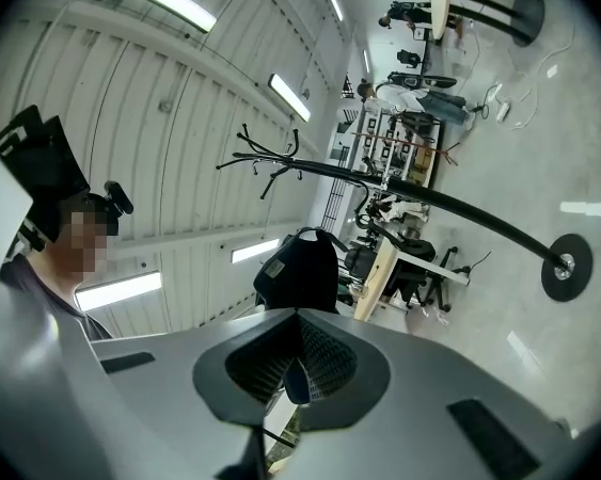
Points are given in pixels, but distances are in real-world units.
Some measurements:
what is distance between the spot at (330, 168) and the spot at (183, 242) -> 1.81 m
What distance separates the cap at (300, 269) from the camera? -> 0.29 m
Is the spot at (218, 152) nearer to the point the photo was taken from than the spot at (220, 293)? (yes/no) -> yes
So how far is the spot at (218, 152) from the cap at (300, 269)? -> 2.06 m
